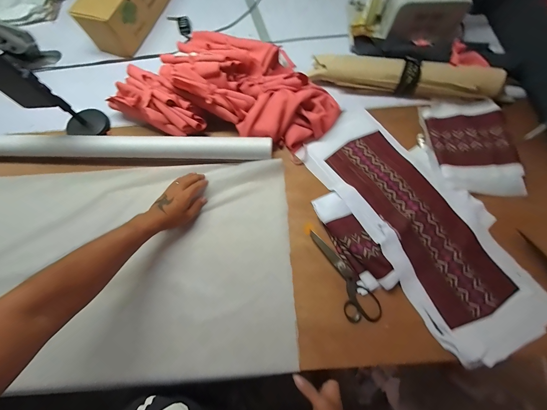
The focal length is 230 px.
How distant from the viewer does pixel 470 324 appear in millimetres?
447

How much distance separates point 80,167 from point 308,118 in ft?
1.96

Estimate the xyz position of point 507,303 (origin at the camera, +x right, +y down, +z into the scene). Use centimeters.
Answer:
(46.0, 19.5, 45.8)

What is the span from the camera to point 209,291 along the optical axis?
503mm

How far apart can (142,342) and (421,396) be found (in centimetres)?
129.4

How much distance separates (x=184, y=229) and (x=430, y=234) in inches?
21.30

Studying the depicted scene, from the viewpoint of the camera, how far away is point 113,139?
581mm

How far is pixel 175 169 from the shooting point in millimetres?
591

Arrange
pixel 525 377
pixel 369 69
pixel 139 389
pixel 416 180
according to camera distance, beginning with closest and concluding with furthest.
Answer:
pixel 139 389, pixel 416 180, pixel 369 69, pixel 525 377

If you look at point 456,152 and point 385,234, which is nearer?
point 385,234

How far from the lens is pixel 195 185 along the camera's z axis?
0.54 m

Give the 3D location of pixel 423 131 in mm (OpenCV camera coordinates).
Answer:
(387, -190, 601)

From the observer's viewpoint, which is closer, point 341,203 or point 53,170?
point 341,203

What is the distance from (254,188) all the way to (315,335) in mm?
342

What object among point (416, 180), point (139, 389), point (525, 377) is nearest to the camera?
point (139, 389)

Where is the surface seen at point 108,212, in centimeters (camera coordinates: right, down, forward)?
(-40.5, 1.8, 57.0)

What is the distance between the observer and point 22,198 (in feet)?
1.96

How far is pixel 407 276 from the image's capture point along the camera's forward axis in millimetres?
475

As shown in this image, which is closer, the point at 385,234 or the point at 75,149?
the point at 385,234

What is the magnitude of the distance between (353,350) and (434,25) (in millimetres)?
838

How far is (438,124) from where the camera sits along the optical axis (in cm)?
60.8

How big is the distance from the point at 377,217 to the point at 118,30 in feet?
3.00

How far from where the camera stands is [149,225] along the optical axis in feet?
1.53
